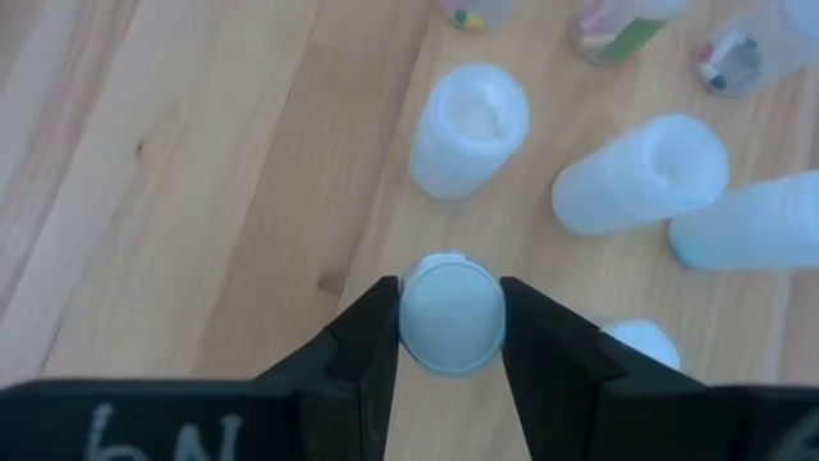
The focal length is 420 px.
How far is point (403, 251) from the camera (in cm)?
17.9
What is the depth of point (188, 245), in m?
0.213
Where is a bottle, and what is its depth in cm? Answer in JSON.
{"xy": [655, 174], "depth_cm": 13.0}
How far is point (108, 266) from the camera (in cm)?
20.8
